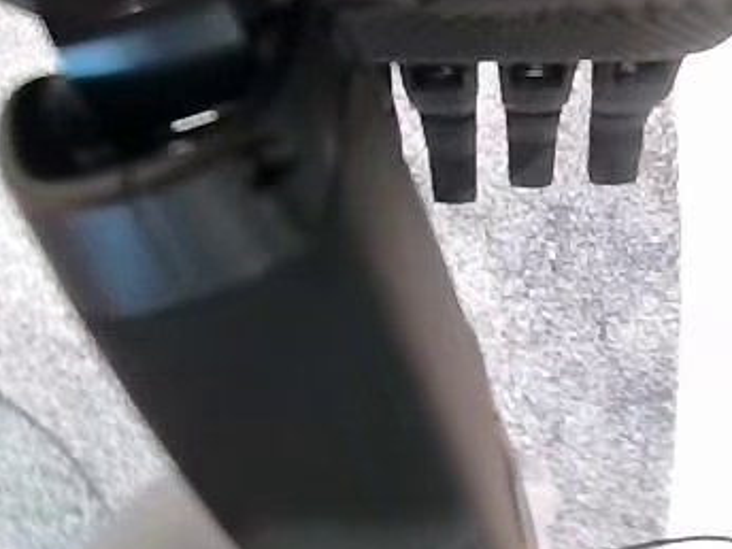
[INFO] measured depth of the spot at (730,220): 0.58m.
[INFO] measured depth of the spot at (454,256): 0.56m.
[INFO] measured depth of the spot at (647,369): 0.56m.
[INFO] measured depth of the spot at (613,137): 0.12m.
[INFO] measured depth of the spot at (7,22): 0.55m.
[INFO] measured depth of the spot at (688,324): 0.57m.
